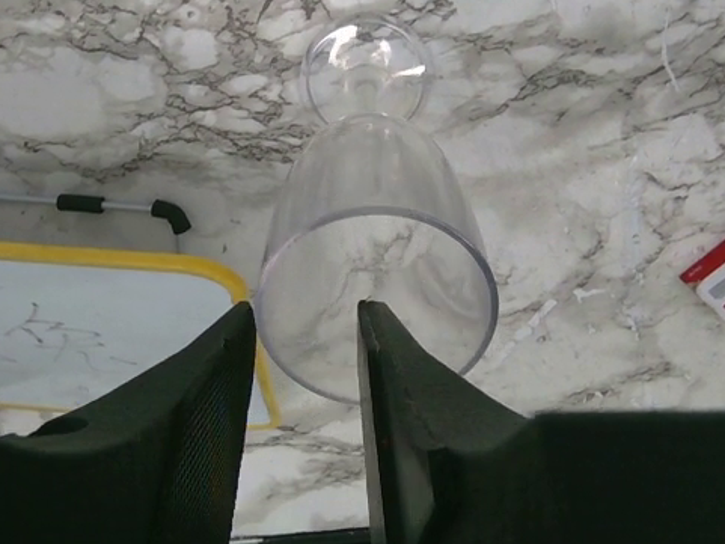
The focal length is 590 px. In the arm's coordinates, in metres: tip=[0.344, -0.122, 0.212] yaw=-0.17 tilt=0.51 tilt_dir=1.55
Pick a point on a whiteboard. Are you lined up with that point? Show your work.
Whiteboard: at (9, 333)
Where the gripper would land: (348, 147)
Gap right in the image: about -0.155 m
Gap up in the image: about -0.071 m
Image right, in the arm's axes = (cos(yaw), sin(yaw)) = (cos(-0.17), sin(-0.17)) = (0.986, -0.169)
Image up, in the arm's axes = (-sin(yaw), cos(yaw)) = (0.169, 0.986)
Move = gap right * image right + gap up * image up = -0.155 * (0.986, -0.169) + (-0.071) * (0.169, 0.986) = (-0.165, -0.044) m
Goal = tip + move = (0.344, -0.122) + (-0.165, -0.044) = (0.179, -0.166) m
Length of the move = sqrt((-0.165)^2 + (-0.044)^2) = 0.171 m
Lined up (within 0.02 m)? 0.171 >= 0.02, so no
